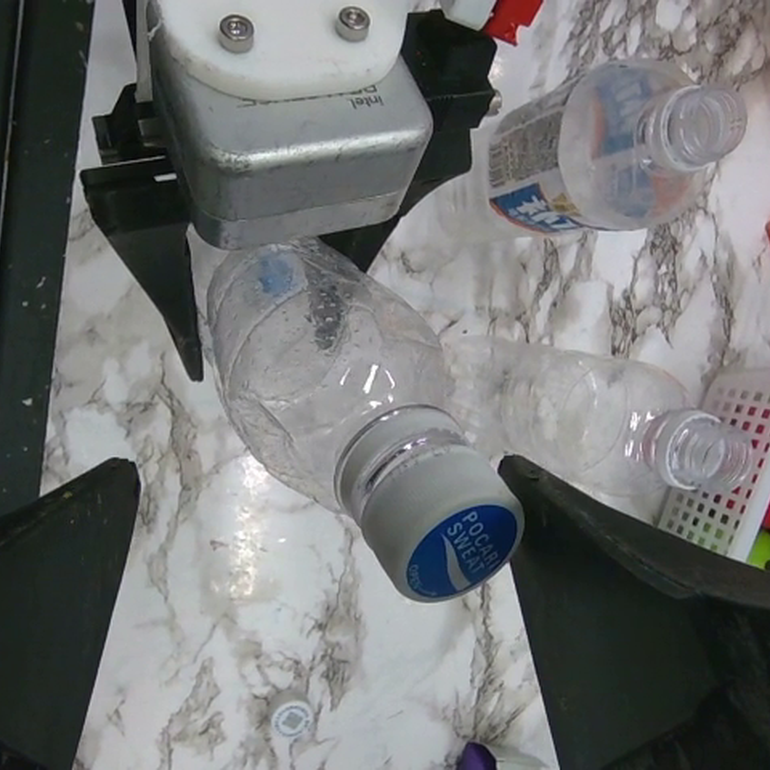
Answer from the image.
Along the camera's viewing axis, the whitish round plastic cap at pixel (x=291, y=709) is 42.8 cm out.
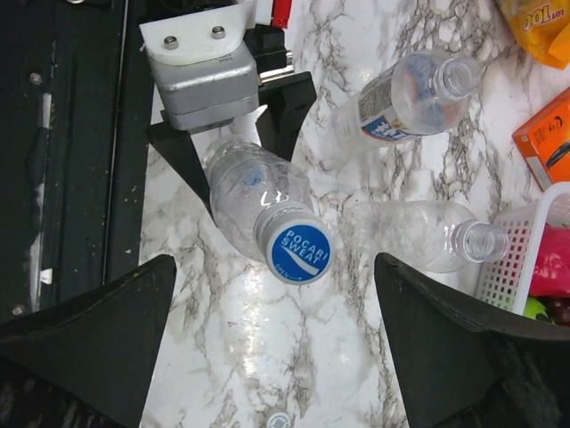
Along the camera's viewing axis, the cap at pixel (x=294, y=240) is 14.2 cm out.
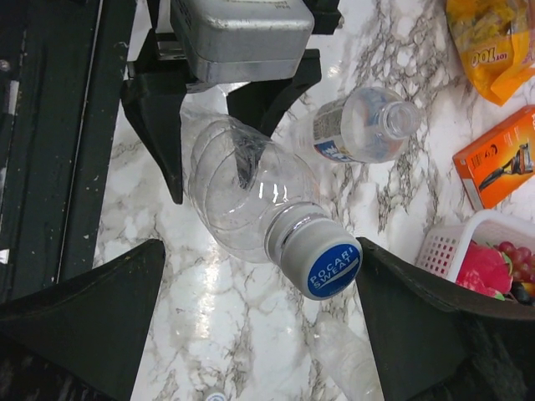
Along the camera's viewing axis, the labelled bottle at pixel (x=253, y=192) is 14.8 cm out.
